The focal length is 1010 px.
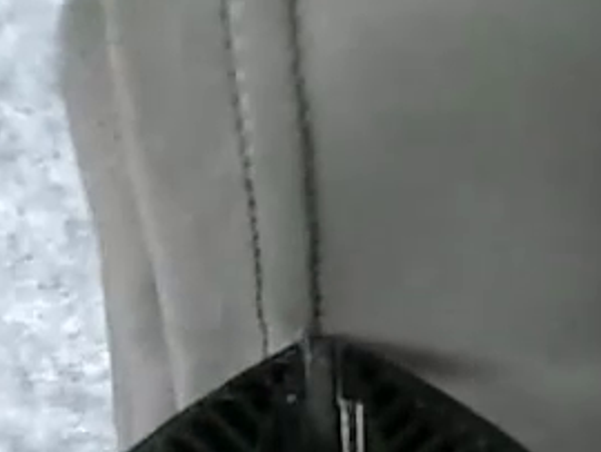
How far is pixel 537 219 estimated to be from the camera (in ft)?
0.373

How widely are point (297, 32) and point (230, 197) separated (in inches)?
0.82

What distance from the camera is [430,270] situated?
0.391 ft

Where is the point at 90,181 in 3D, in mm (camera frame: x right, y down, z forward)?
(-24, -5, 120)

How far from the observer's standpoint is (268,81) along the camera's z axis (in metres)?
0.109

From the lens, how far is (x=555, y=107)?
10.7 centimetres

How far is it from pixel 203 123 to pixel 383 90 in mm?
20

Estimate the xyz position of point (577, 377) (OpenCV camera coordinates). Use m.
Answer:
(0.034, 0.019, 0.123)

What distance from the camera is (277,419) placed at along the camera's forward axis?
0.375 feet

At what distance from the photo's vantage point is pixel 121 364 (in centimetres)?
13.3

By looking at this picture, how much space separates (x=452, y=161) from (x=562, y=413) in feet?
0.121

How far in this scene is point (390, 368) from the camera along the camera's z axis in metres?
0.117

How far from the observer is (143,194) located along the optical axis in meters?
0.118

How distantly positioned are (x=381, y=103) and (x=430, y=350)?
33 millimetres

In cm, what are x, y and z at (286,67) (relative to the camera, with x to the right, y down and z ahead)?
(-0.2, -1.7, 10.8)

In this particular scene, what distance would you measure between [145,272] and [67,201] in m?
0.012

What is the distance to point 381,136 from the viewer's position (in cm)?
11.1
